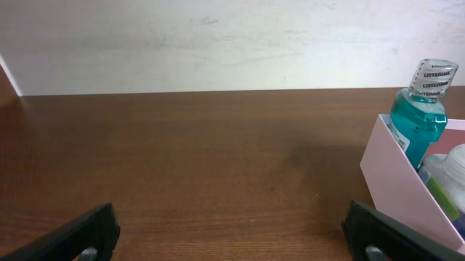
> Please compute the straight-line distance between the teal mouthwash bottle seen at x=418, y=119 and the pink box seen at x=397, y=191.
8.2 centimetres
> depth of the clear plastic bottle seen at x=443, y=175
20.4 centimetres
